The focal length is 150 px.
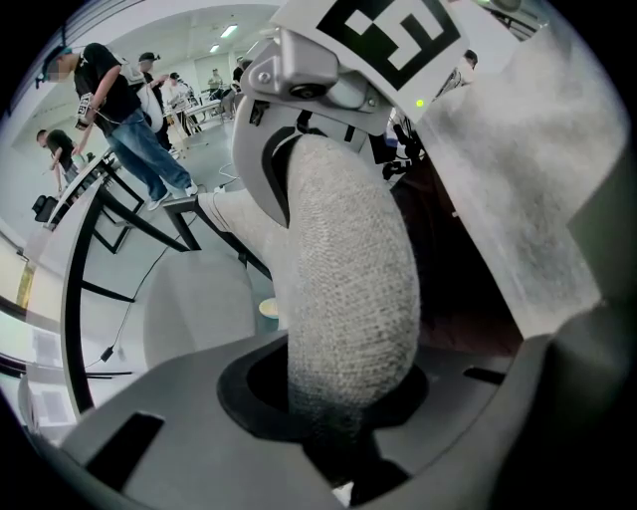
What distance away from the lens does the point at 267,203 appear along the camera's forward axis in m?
0.12

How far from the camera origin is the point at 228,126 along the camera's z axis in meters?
2.08

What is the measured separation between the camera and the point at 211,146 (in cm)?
163.4

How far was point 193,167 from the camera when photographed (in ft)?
4.48

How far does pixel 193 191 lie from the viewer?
1.15 meters

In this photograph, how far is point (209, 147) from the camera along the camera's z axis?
1.61 meters

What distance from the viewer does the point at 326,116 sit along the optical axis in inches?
2.97

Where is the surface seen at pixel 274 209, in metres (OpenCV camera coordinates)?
(-0.039, -0.040, 0.127)

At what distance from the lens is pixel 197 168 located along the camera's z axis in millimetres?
1352

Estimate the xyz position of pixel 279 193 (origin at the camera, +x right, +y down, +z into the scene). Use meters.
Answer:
(-0.033, -0.052, 0.120)

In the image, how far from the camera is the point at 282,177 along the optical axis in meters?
0.12
